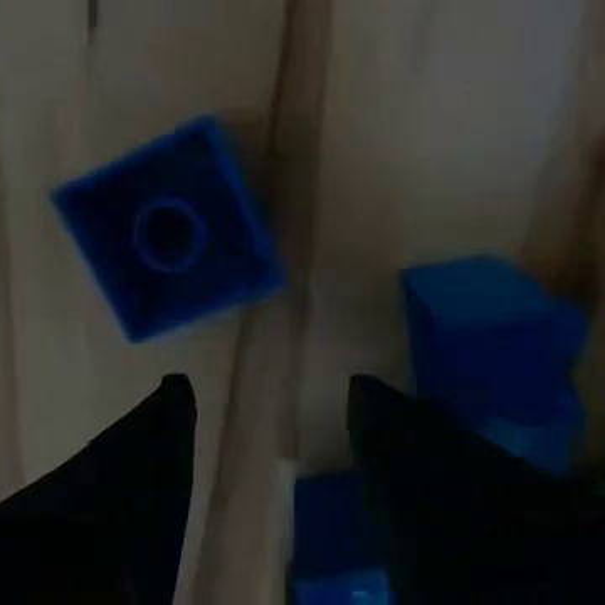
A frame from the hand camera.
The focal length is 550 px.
Query: does the small blue brick seen at 158,212 fall within 2cm of gripper tips
Reply YES or NO.
Result: NO
